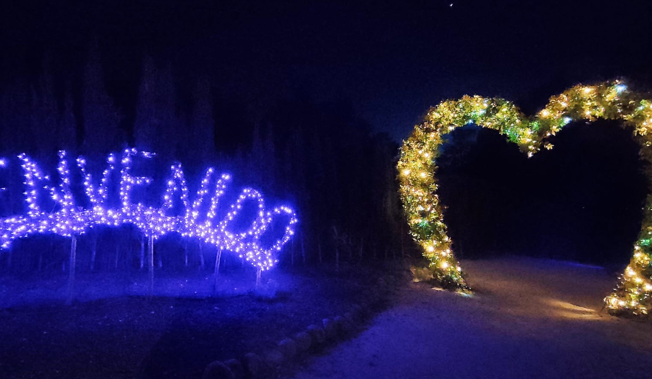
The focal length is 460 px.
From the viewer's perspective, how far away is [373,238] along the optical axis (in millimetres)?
14504

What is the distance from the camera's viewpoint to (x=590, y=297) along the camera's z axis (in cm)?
1029

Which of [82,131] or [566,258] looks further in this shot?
[566,258]

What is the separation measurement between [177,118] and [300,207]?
4.41 meters

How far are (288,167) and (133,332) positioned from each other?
829 centimetres

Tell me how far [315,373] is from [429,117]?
6794 millimetres

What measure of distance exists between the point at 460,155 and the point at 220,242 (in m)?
21.2

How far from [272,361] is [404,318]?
314 centimetres

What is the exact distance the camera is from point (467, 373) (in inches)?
196

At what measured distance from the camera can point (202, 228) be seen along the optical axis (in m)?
7.79

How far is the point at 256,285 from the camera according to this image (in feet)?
28.0

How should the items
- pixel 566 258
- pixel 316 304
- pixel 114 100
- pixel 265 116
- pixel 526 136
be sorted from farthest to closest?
pixel 566 258 → pixel 265 116 → pixel 114 100 → pixel 526 136 → pixel 316 304

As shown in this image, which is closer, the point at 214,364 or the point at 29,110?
the point at 214,364

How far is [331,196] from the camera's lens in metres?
14.2

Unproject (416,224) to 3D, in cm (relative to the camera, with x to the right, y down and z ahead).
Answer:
(193, 75, 1014)

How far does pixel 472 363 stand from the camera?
17.4 feet

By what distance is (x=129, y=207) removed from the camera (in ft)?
24.6

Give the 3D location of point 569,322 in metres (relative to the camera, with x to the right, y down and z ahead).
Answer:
(3.70, 2.03, 7.35)

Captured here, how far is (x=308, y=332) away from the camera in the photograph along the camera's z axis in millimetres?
5631

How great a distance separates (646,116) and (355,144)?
32.3 ft

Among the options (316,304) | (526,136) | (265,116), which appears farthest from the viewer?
(265,116)

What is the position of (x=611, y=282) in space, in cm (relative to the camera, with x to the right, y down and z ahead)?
(720, 236, 1230)

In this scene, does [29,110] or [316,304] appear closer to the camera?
[316,304]
